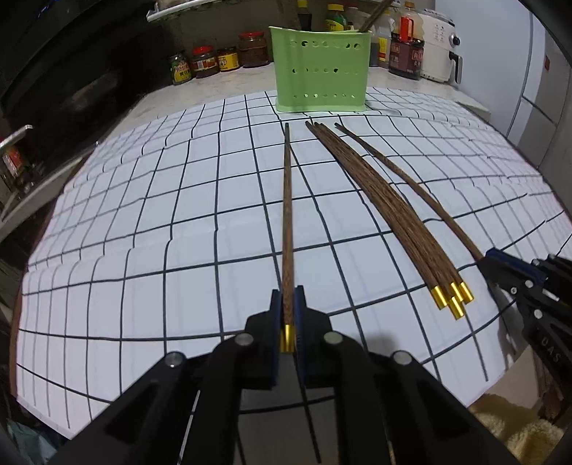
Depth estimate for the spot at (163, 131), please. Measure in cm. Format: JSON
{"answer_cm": 29.9}
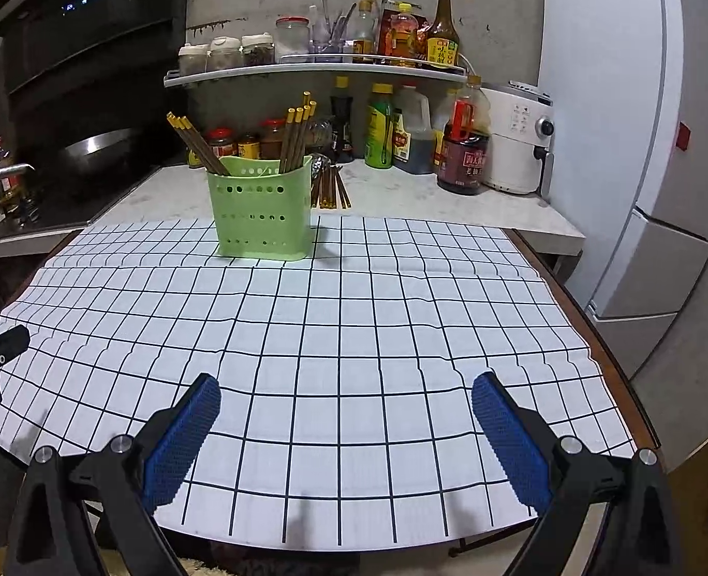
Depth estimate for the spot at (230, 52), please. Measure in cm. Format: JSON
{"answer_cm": 61.5}
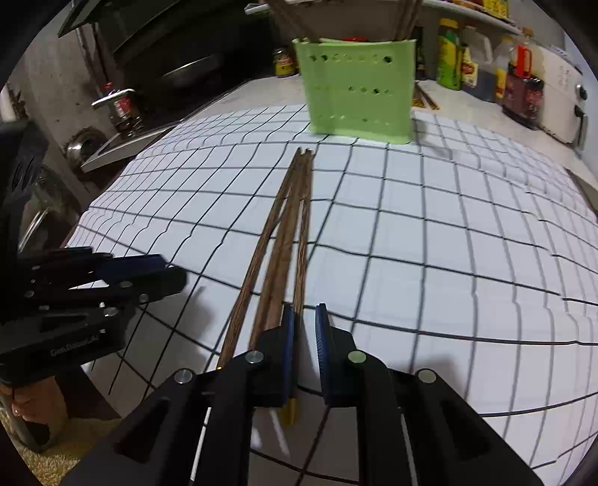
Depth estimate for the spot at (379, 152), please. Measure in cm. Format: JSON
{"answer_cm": 23.0}
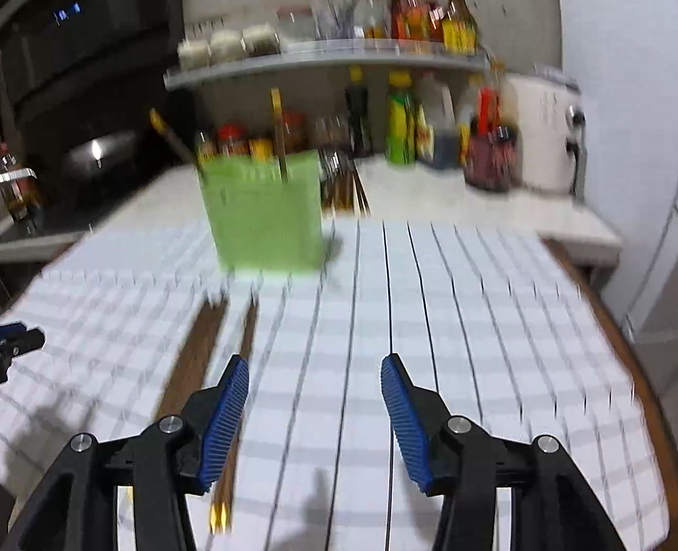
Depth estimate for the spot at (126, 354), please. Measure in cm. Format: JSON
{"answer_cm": 28.5}
